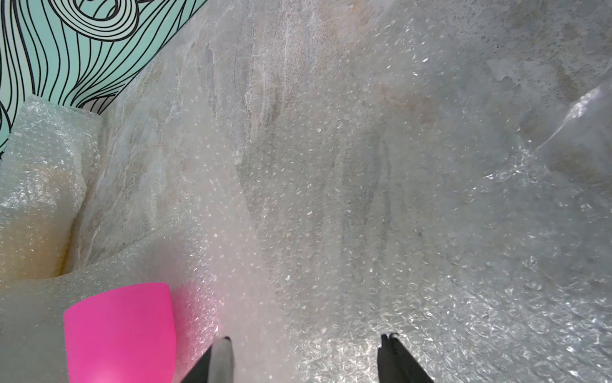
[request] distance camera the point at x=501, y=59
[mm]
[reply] 193 mm.
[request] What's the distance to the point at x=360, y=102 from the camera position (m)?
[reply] About 0.233 m.
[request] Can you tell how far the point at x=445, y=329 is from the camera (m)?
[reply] Around 0.165 m.
